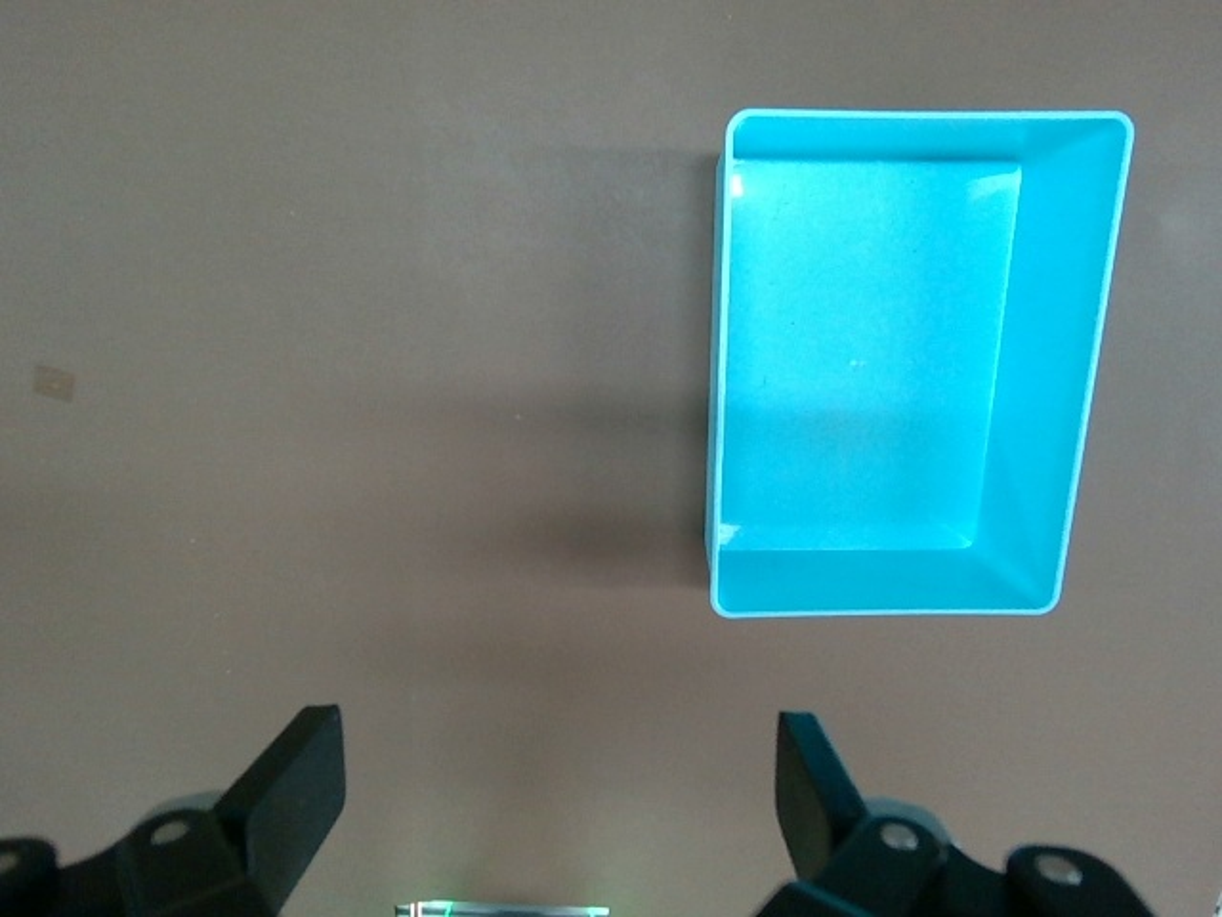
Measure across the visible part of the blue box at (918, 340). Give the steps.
Actual size: about 32.4 cm
Endpoints: (910, 612), (925, 113)
Size in pixels = sqrt((925 - 910)^2 + (612 - 113)^2) = 499 px
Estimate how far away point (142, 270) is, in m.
0.540
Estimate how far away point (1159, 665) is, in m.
0.631
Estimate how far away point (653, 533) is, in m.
0.595
